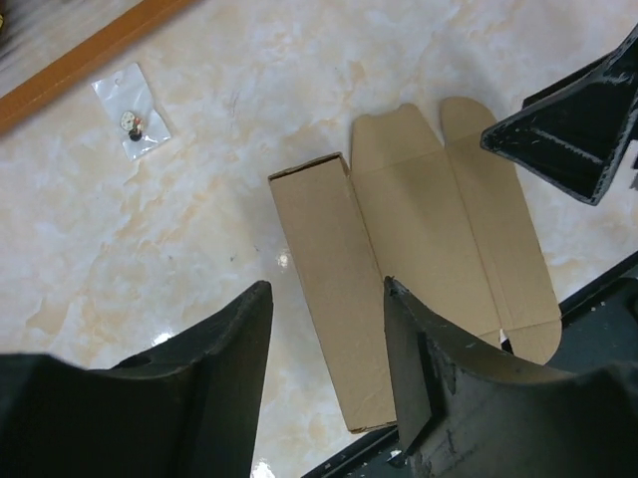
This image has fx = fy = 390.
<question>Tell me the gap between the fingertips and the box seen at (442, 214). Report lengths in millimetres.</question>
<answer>229 mm</answer>
